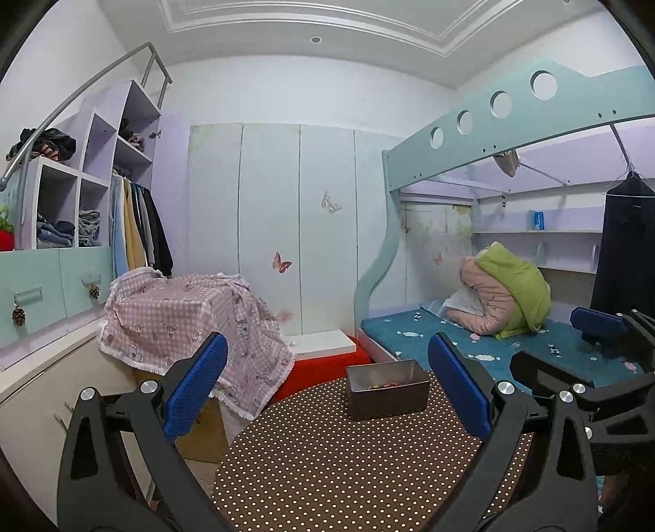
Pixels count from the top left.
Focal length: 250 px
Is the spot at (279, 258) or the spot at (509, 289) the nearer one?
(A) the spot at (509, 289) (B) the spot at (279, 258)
(A) the spot at (509, 289)
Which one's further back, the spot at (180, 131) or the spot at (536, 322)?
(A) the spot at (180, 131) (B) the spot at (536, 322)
(A) the spot at (180, 131)
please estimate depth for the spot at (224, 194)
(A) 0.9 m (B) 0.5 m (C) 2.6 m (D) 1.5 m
(D) 1.5 m
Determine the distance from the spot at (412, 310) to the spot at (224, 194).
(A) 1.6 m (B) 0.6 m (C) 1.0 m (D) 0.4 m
(A) 1.6 m
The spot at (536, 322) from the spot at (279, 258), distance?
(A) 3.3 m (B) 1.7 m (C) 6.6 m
(B) 1.7 m
